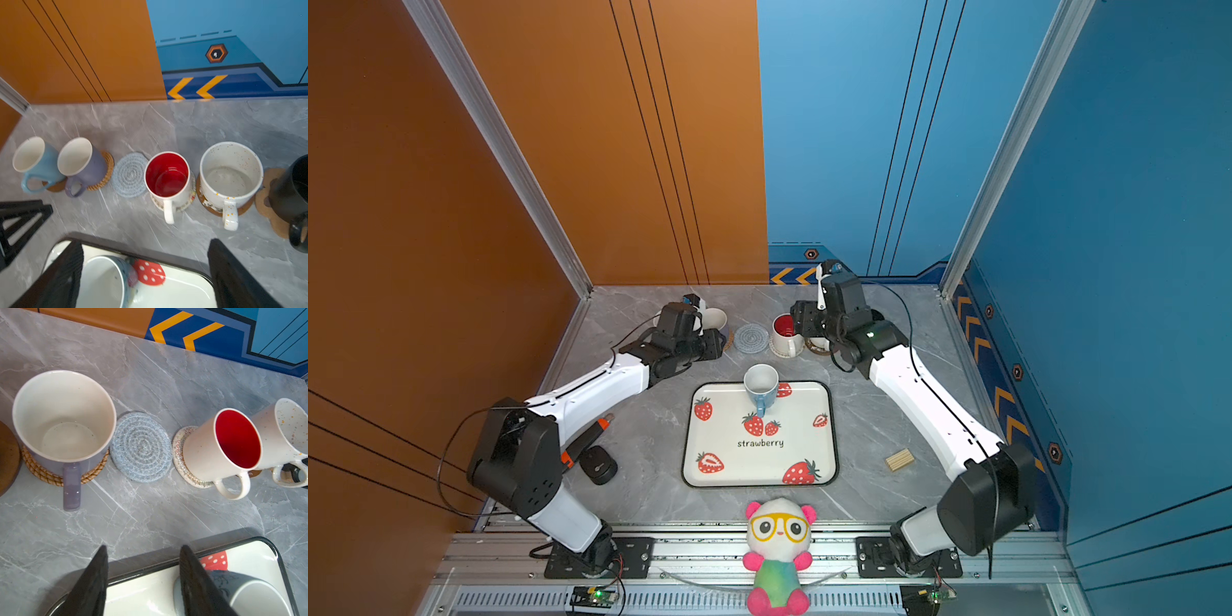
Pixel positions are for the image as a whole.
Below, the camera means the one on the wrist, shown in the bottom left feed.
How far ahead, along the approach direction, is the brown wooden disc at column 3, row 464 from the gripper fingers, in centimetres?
11.6 centimetres
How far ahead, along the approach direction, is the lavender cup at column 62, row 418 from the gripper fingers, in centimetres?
16.4 centimetres
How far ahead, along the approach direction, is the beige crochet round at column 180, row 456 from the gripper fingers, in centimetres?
20.2 centimetres
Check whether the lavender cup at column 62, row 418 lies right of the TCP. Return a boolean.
false
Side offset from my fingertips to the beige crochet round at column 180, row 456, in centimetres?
6.3 centimetres to the right
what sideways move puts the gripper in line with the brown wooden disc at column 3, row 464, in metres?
0.159 metres to the left
